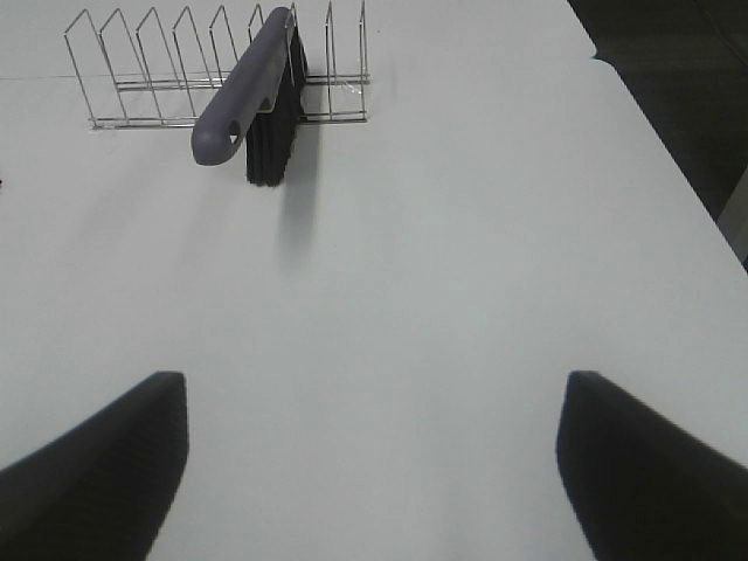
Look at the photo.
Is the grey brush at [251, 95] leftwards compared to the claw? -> yes
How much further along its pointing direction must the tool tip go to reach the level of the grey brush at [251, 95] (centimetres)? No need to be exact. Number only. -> 37
